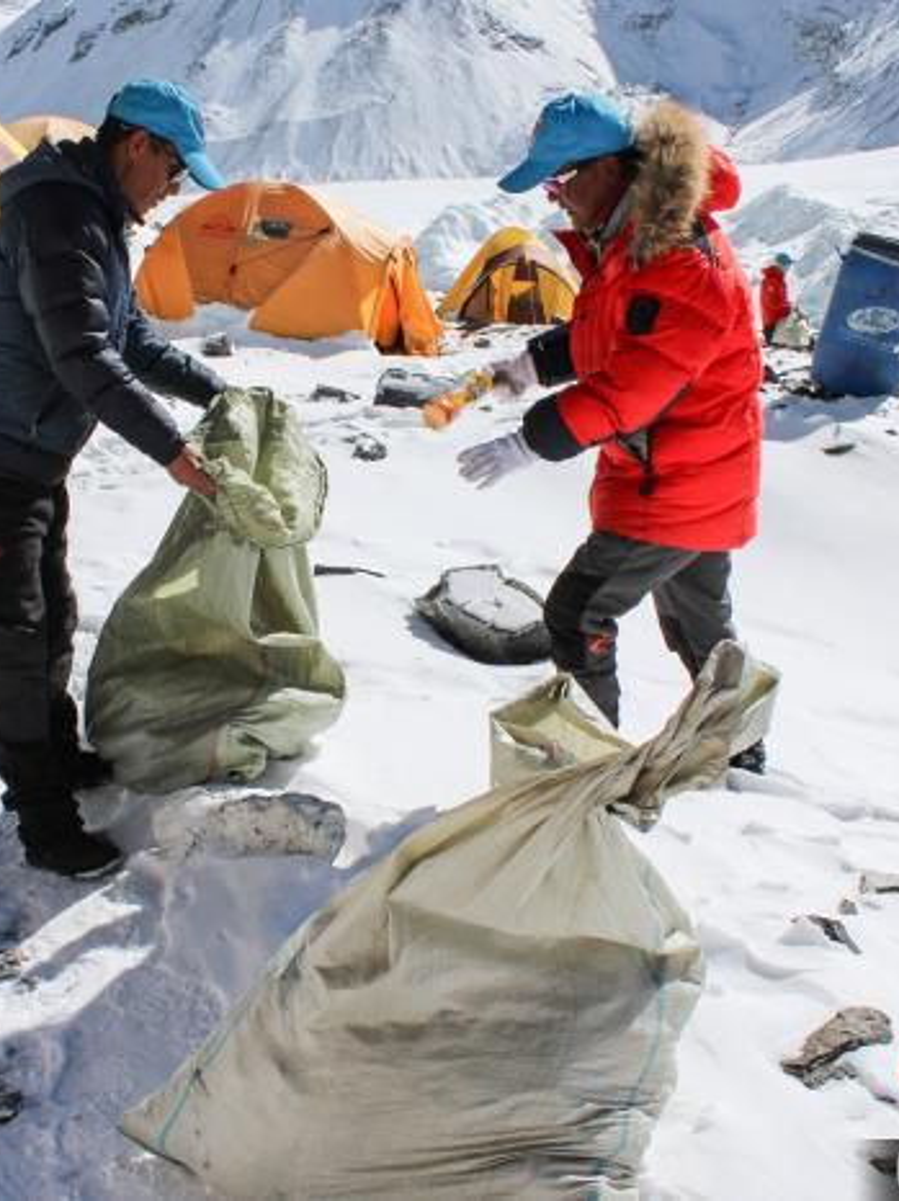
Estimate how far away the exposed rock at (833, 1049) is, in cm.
238.5
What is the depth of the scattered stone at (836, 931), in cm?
278.5
